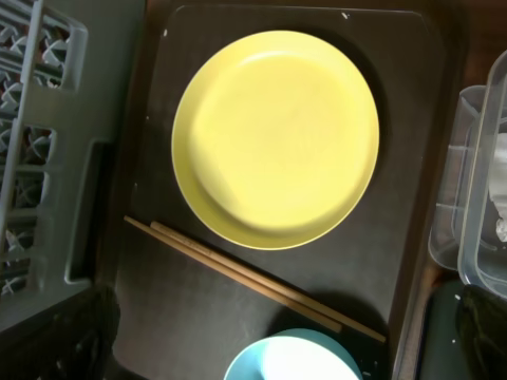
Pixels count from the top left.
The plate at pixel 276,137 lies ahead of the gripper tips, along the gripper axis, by 22.7cm.
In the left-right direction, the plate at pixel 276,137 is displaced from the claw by 0.8cm to the left.
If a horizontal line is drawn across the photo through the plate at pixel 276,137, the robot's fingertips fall below it.
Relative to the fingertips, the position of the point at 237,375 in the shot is lower.
